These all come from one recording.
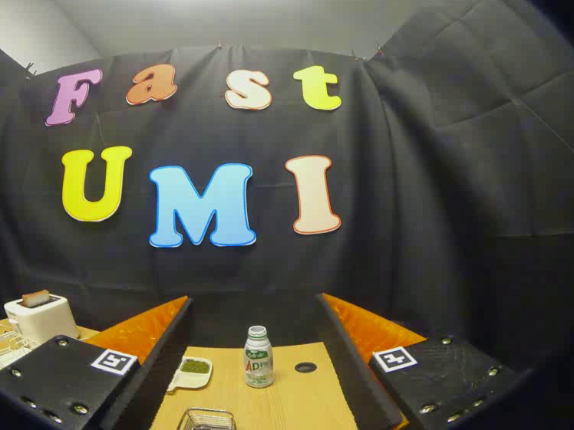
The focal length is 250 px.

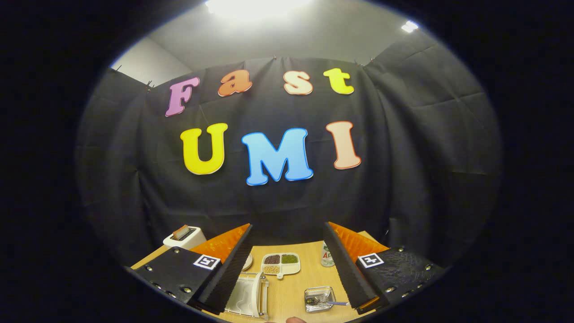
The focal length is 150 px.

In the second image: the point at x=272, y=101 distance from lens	714 mm.
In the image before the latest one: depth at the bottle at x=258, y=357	405 mm.
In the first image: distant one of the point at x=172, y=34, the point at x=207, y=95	The point at x=172, y=34.
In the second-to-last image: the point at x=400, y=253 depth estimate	784 mm.
